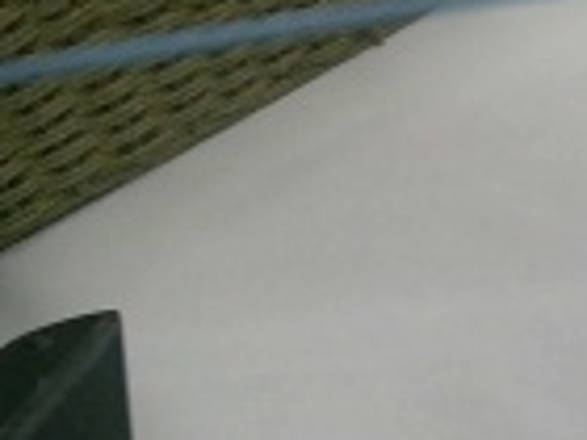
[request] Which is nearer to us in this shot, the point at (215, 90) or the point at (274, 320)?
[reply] point at (274, 320)
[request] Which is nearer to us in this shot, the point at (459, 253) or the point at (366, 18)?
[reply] point at (459, 253)
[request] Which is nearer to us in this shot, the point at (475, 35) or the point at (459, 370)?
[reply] point at (459, 370)
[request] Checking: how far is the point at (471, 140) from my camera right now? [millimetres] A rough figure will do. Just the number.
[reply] 370
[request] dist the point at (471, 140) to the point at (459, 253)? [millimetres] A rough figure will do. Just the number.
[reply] 64
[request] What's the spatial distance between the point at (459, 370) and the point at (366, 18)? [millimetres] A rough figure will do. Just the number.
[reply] 180
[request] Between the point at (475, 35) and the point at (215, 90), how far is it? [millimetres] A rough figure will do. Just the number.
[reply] 121
